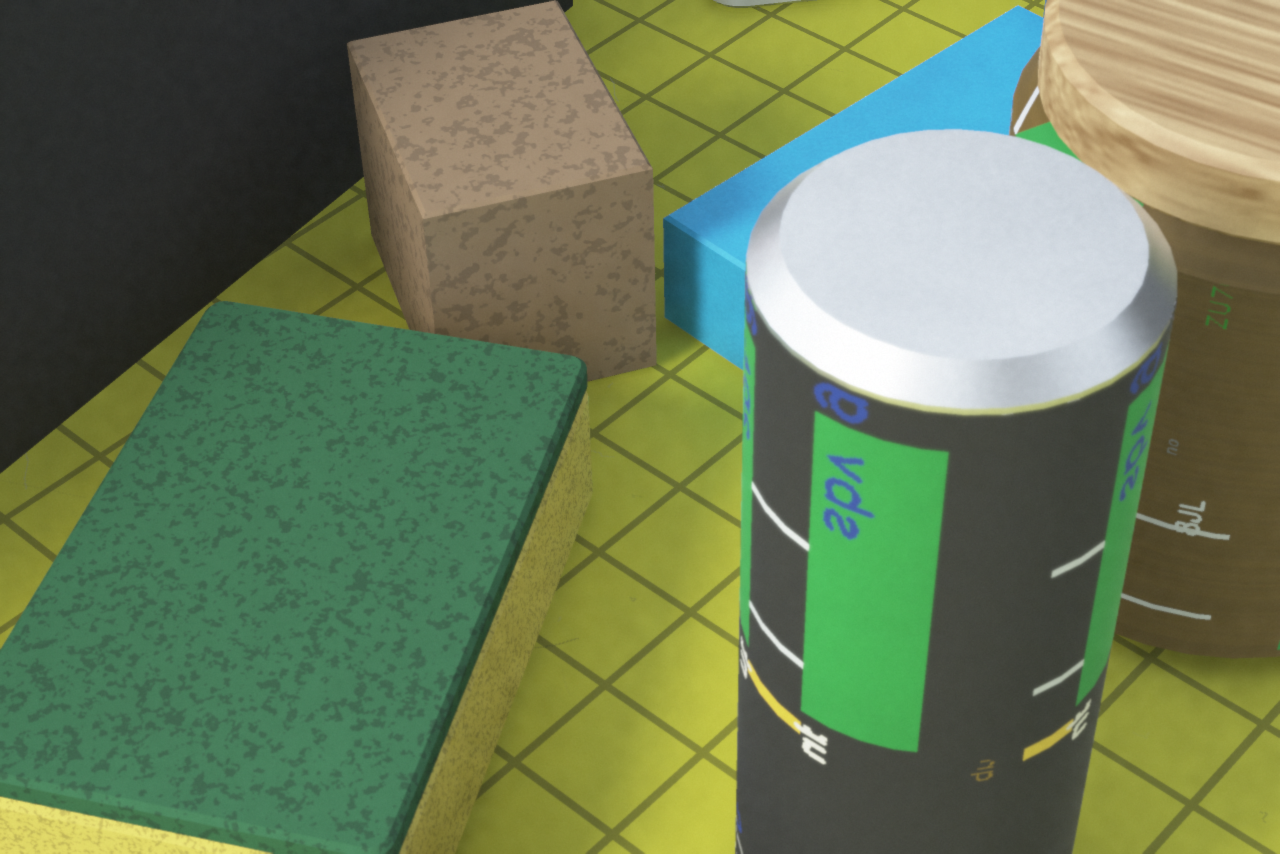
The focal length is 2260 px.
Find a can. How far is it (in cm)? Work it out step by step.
Position in the image: (938, 492)
Edges: (741, 489), (1139, 496)
Apparent size = sqrt((1139 - 741)**2 + (496 - 489)**2) = 398 px
True size ~ 5.1 cm
Depth = focal length * true size / apparent size = 2260 * 5.1 / 398 = 29.0 cm
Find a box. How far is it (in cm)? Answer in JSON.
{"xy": [508, 188], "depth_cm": 42.2}
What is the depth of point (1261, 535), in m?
0.374
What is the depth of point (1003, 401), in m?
0.261
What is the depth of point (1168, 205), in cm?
34.2
